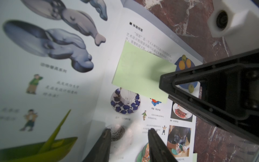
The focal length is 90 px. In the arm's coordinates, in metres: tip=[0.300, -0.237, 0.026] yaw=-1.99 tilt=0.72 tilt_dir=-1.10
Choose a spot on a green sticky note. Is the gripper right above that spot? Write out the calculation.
Green sticky note: at (140, 73)
Spot straight below the gripper: (124, 127)
Error right in the image ~ 0.021 m
Error up in the image ~ 0.061 m
Image right, in the arm's axes = (cos(yaw), sin(yaw)) = (cos(-1.99), sin(-1.99)) = (-0.407, -0.913)
Image up, in the arm's axes = (-sin(yaw), cos(yaw)) = (0.913, -0.407)
Move = error right * image right + error up * image up = 0.021 * (-0.407, -0.913) + 0.061 * (0.913, -0.407) = (0.047, -0.044) m
Target = tip + move = (0.300, -0.237) + (0.047, -0.044) = (0.347, -0.281) m
Distance to move = sqrt(0.047**2 + (-0.044)**2) = 0.064 m
Lined up (within 0.02 m)? 0.064 >= 0.02, so no
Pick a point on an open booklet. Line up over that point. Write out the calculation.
Open booklet: at (56, 87)
Spot straight below the gripper: (124, 127)
Error right in the image ~ -0.066 m
Error up in the image ~ 0.044 m
Image right, in the arm's axes = (cos(yaw), sin(yaw)) = (cos(-1.99), sin(-1.99)) = (-0.407, -0.913)
Image up, in the arm's axes = (-sin(yaw), cos(yaw)) = (0.913, -0.407)
Move = error right * image right + error up * image up = -0.066 * (-0.407, -0.913) + 0.044 * (0.913, -0.407) = (0.067, 0.042) m
Target = tip + move = (0.300, -0.237) + (0.067, 0.042) = (0.367, -0.195) m
Distance to move = sqrt(0.067**2 + 0.042**2) = 0.079 m
Lined up before the move (within 0.02 m)? 0.079 >= 0.02, so no
